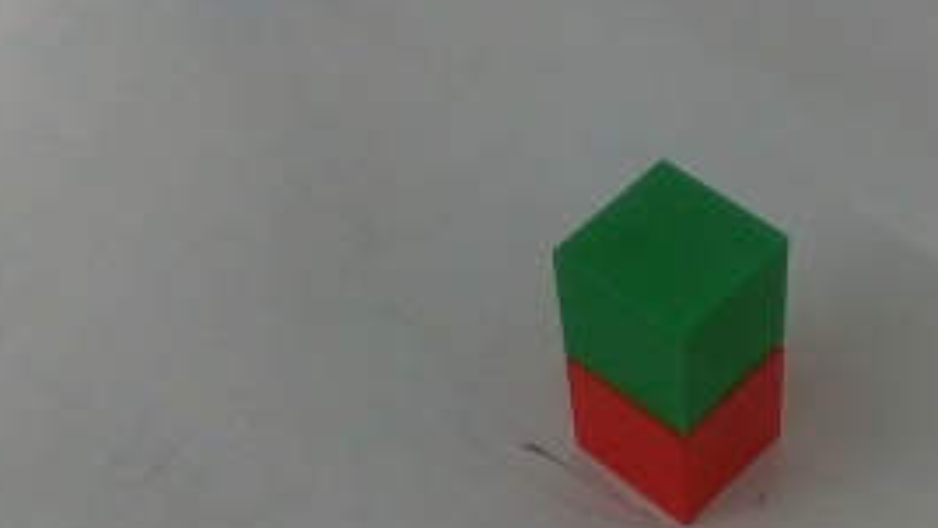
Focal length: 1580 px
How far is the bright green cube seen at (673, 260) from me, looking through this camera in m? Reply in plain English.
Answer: About 0.450 m.
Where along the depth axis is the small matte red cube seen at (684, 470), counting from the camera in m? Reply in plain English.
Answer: It's roughly 0.498 m from the lens.
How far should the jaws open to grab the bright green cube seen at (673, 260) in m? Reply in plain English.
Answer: Looks like 0.070 m.
